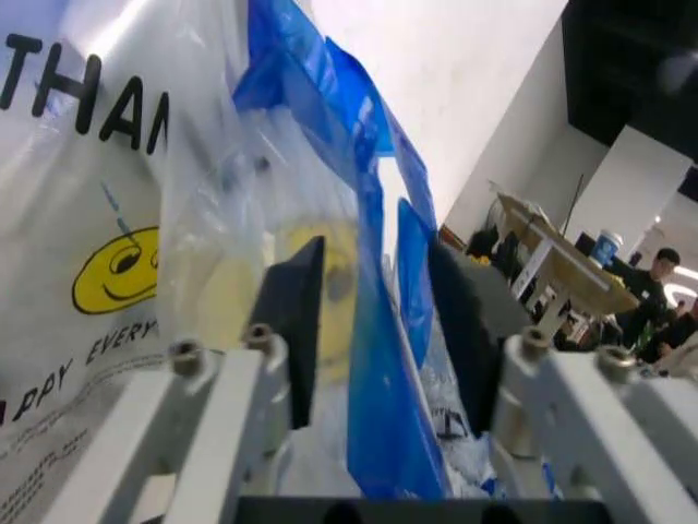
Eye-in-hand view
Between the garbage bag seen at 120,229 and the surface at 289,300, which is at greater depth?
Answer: It's the garbage bag seen at 120,229.
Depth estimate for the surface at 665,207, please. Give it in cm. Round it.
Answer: 448 cm, roughly.
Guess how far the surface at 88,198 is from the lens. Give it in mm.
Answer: 194 mm or so.
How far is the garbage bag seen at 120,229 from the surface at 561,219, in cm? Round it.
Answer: Approximately 577 cm.
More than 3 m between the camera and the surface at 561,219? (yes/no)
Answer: Yes
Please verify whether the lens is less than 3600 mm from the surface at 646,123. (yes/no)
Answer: No
